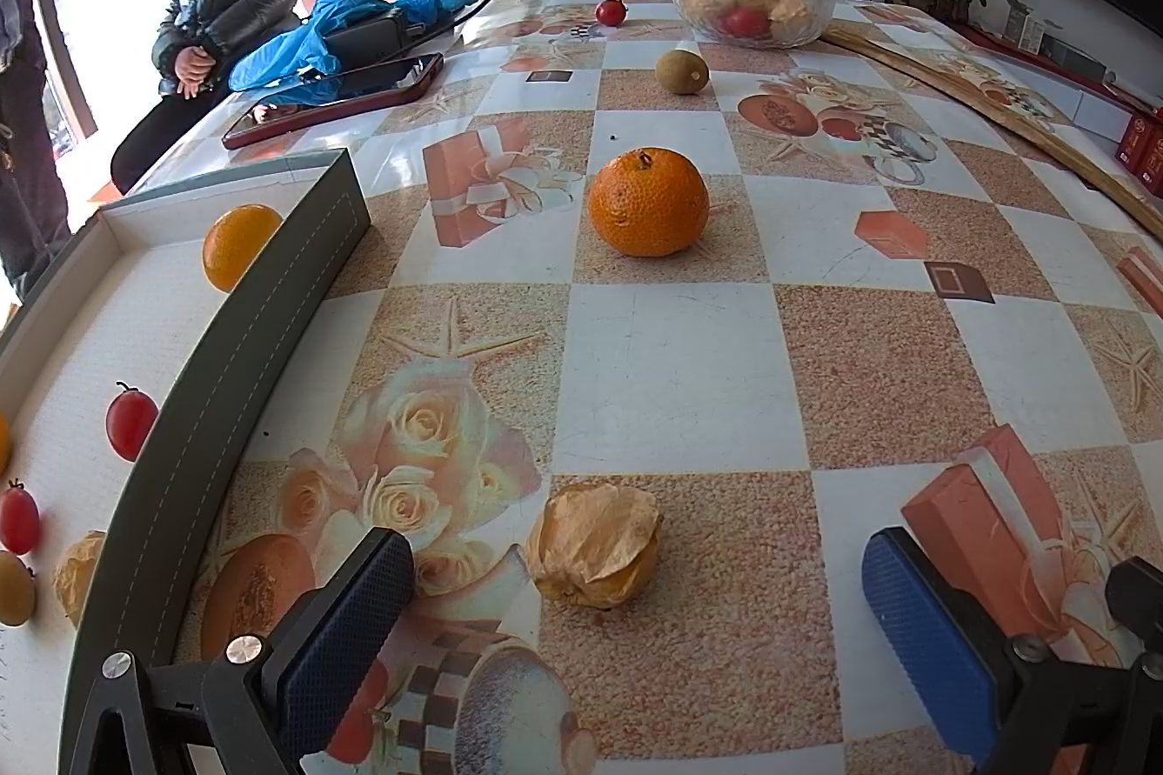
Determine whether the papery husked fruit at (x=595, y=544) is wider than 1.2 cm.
yep

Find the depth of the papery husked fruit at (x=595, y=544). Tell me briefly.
The papery husked fruit at (x=595, y=544) lies at roughly 9.5 cm from the camera.

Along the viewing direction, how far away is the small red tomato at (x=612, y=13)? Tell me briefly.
In camera coordinates, the small red tomato at (x=612, y=13) has a depth of 33.6 cm.

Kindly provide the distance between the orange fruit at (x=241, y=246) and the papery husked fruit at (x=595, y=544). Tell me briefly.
From the orange fruit at (x=241, y=246) to the papery husked fruit at (x=595, y=544) it is 16.2 cm.

